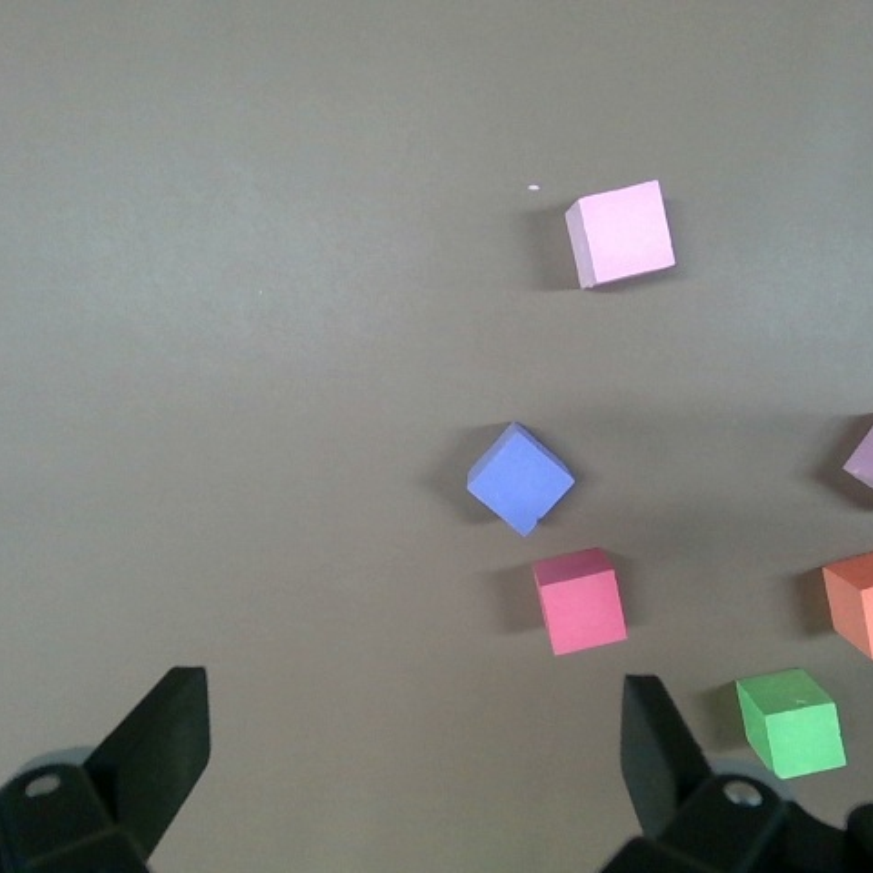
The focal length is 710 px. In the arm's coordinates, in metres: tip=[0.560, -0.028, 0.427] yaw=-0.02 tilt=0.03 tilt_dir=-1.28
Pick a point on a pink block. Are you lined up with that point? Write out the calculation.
Pink block: at (577, 582)
Spot straight below the gripper: (443, 457)
Offset right in the picture ≈ 0.103 m
Offset up in the picture ≈ -0.093 m
Picture right, in the arm's axes = (cos(yaw), sin(yaw)) = (cos(-0.02), sin(-0.02)) = (1.000, -0.020)
Picture up, in the arm's axes = (-sin(yaw), cos(yaw)) = (0.020, 1.000)
Move = offset right × picture right + offset up × picture up = 0.103 × (1.000, -0.020) + (-0.093) × (0.020, 1.000) = (0.101, -0.095) m
Target = tip + move = (0.560, -0.028) + (0.101, -0.095) = (0.661, -0.123) m
Distance to move = √(0.101² + (-0.095)²) = 0.139 m
Lined up (within 0.02 m)? 0.139 ≥ 0.02, so no
